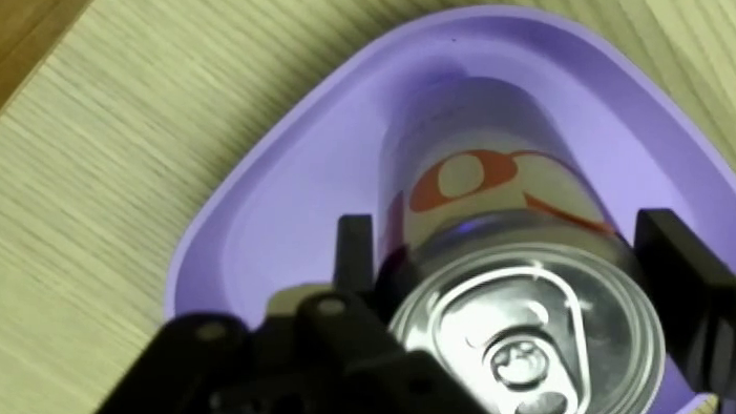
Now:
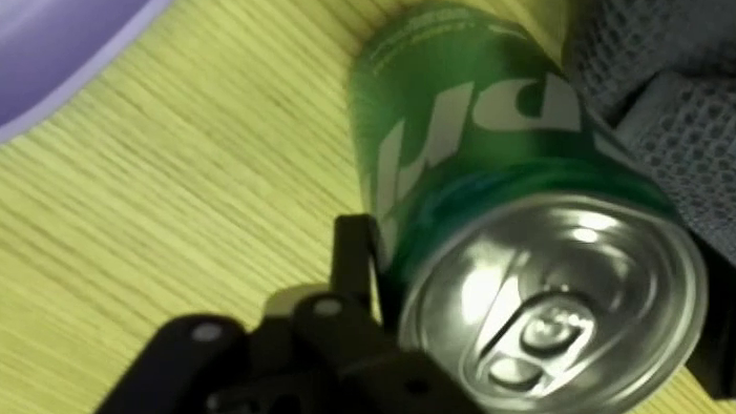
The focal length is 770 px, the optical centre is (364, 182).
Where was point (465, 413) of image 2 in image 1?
on the gripper
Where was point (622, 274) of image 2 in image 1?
moved
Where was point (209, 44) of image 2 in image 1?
out of view
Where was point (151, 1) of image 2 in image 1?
out of view
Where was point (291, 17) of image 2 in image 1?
out of view
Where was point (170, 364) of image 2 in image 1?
on the gripper
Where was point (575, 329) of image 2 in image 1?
moved
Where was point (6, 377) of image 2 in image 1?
out of view
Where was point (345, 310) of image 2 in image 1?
on the gripper
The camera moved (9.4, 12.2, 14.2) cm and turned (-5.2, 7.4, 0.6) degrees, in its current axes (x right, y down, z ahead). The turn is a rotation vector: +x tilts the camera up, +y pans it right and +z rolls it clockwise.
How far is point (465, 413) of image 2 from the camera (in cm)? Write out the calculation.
Match in image 1: it moves with the camera, so can't triangulate
Estimated depth ~ 9.2 cm
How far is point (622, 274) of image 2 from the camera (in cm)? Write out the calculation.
Match in image 1: it moved, so can't triangulate
Estimated depth ~ 13.4 cm
